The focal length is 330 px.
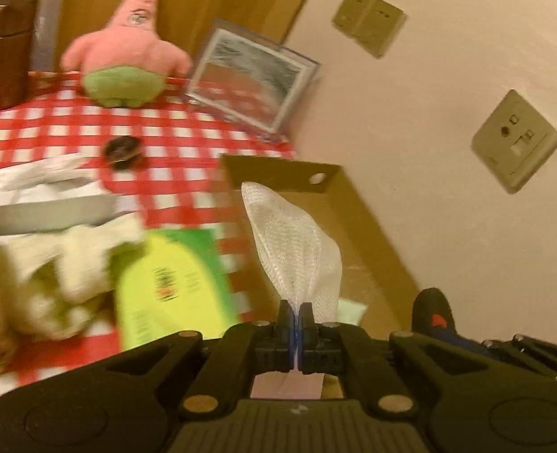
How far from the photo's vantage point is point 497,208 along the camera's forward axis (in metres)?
0.315

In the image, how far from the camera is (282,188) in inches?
20.87

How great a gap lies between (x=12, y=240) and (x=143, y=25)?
458 mm

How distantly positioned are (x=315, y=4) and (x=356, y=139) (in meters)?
0.349

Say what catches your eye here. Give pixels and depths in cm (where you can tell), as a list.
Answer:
- brown canister (6, 48)
- pink starfish plush (129, 48): 45.1 cm
- white mesh pouch (294, 240)
- red-checked tablecloth (40, 124): 42.3 cm
- open cardboard box (365, 222): 49.3 cm

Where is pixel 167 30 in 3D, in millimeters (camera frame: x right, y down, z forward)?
(-237, -403, 575)

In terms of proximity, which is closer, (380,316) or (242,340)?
(242,340)

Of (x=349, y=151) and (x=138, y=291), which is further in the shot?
(x=349, y=151)

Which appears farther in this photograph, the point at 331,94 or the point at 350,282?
the point at 331,94

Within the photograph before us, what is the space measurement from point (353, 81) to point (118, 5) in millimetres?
480

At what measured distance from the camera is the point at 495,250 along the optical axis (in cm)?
31.8

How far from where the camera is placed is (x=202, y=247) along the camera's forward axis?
30.1 cm

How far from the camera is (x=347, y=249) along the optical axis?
505mm

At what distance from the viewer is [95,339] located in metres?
0.275

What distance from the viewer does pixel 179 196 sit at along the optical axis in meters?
0.449

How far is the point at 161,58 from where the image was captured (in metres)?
0.505

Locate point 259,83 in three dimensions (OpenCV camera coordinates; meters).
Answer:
(-0.038, -0.264, 0.577)

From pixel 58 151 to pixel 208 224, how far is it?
0.261m
